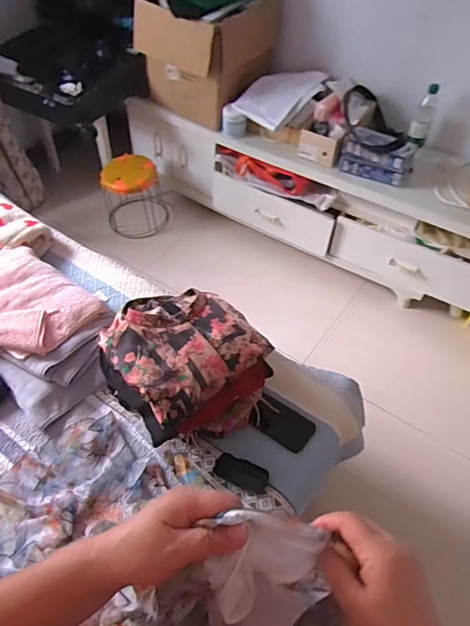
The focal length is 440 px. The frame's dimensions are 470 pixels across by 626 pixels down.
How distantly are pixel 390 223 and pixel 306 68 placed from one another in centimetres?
65.1

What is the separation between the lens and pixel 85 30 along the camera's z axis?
189.4cm

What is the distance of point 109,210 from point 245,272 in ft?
2.330

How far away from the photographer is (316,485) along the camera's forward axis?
91.8 cm

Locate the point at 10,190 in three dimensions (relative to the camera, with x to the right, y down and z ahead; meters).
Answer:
(-1.101, -0.592, 2.132)

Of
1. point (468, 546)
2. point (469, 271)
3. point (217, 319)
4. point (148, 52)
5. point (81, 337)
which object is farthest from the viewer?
point (148, 52)

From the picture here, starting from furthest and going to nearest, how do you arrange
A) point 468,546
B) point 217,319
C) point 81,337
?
1. point 468,546
2. point 81,337
3. point 217,319

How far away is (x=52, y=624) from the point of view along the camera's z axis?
29.4 centimetres

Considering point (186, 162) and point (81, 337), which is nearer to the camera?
point (81, 337)

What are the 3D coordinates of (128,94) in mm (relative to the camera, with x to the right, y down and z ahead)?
(-474, -938, 1995)

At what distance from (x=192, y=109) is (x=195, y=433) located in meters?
1.376

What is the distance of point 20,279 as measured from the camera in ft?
3.528

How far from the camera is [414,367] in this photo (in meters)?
1.725

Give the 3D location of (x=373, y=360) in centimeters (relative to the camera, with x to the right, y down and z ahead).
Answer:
(53.1, 19.1, 174.1)

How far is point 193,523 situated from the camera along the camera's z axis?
29.4cm

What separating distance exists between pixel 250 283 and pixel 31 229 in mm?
967

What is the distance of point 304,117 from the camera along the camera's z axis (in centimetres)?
169.8

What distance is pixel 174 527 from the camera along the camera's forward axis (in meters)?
0.290

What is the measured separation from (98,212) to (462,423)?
1758 mm

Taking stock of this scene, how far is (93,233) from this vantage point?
6.739 ft

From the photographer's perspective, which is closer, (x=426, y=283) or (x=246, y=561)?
(x=246, y=561)

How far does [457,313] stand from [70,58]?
1.833 m

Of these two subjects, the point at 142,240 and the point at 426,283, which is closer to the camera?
the point at 426,283
